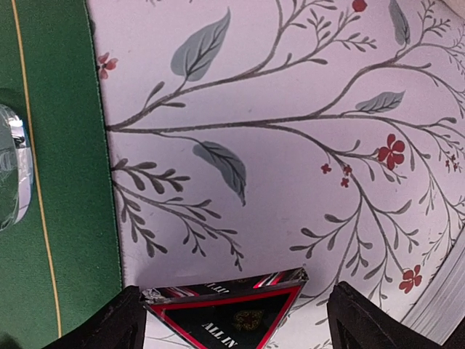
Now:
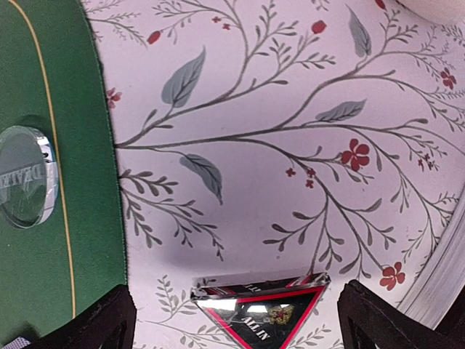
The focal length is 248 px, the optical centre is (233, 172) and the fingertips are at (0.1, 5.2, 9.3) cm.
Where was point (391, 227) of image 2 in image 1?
[416, 229]
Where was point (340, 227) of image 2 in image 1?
[370, 231]
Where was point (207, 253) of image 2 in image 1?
[223, 262]
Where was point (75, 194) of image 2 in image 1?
[54, 190]
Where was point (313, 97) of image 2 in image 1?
[353, 82]
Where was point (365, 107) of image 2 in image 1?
[403, 100]
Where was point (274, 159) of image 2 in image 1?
[308, 152]
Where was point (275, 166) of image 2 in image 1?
[309, 160]
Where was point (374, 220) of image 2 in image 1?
[402, 223]
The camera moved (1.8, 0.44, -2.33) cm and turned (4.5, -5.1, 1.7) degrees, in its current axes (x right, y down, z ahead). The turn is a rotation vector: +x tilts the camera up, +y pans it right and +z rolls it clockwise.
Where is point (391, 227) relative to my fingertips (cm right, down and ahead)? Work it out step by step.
Match in image 1: (416, 229)
Lens distortion: too large to triangulate
Estimated depth ≈ 11.2 cm
Right of the camera ≈ 8.4 cm
Down from the camera ≈ 2.9 cm
Offset = (right, down, depth) - fingertips = (8.4, 2.9, 11.2) - (0.1, 5.2, 9.3) = (8.3, -2.3, 1.9) cm
Is that point where the fingertips would close? no
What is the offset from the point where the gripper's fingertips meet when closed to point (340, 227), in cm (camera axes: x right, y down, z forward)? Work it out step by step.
Match in image 1: (370, 231)
Lens distortion: too large to triangulate
Estimated depth ≈ 11.3 cm
Right of the camera ≈ 5.3 cm
Down from the camera ≈ 2.7 cm
Offset = (right, down, depth) - fingertips = (5.3, 2.7, 11.3) - (0.1, 5.2, 9.3) = (5.2, -2.5, 2.0) cm
Is that point where the fingertips would close? no
